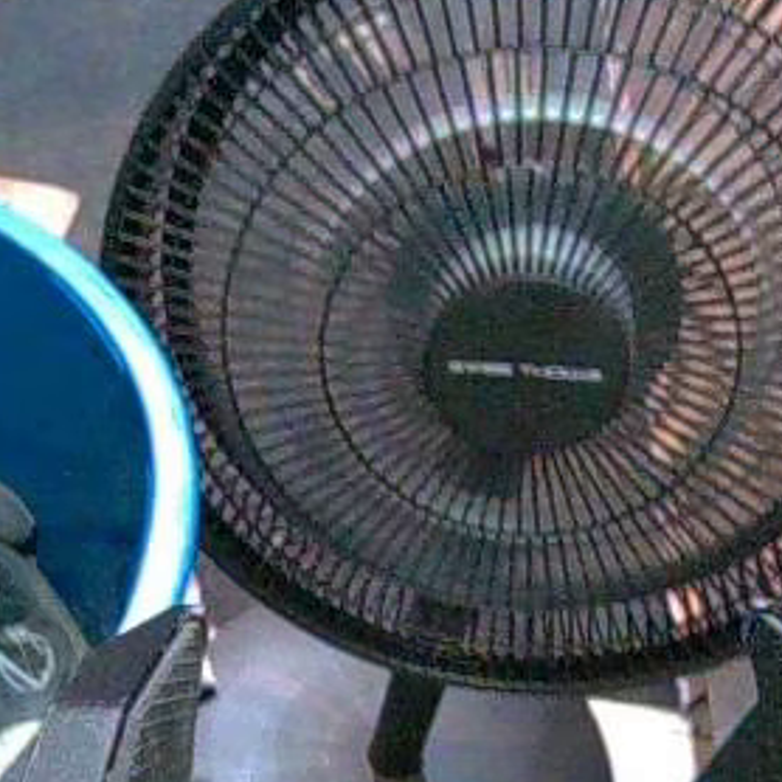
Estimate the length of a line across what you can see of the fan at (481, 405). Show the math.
Actual size ~ 33.0 cm
Opposite edges: (143, 121), (737, 620)
Size in pixels = sqrt((737 - 143)**2 + (620 - 121)**2) = 776 px
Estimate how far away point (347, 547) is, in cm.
51.8
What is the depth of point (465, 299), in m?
0.441
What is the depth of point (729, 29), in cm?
38.0
